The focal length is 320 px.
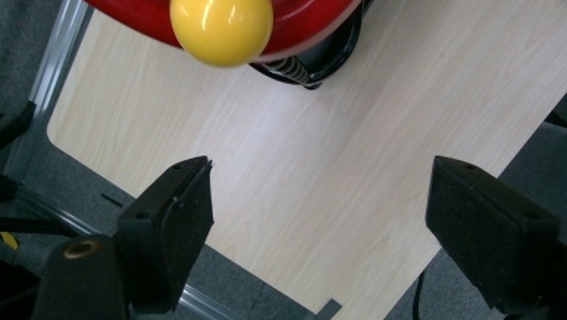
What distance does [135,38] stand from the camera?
0.454 meters

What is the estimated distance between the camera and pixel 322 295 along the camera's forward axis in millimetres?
487

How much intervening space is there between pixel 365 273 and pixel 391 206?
0.363 feet

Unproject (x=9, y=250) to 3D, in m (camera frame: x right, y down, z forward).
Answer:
(-1.168, 0.385, 1.373)

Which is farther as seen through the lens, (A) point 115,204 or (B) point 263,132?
(A) point 115,204

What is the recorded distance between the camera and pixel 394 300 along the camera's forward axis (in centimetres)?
46.8

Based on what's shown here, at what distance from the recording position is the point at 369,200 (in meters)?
0.447

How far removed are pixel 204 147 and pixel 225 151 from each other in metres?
0.032

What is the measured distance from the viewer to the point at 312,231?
46.9cm

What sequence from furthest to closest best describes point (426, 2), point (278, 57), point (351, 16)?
point (426, 2) > point (351, 16) > point (278, 57)

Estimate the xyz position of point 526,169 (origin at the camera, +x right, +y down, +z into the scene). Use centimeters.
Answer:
(38.4, 1.5, 49.3)

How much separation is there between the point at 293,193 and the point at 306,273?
0.420 ft

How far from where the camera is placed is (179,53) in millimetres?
448

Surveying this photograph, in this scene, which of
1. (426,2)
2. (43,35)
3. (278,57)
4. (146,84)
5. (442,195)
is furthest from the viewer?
(43,35)

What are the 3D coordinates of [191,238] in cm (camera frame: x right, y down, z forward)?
(-2.4, 2.1, 8.5)

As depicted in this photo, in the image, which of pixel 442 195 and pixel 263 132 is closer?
pixel 442 195

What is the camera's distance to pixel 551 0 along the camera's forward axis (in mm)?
365

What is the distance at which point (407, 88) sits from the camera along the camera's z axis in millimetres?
410

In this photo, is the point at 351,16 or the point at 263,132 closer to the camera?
the point at 351,16

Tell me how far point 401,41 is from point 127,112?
1.314ft

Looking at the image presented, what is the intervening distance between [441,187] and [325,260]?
16.07 inches

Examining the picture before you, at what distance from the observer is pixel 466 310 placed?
1150mm

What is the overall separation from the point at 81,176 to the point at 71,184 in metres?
0.060
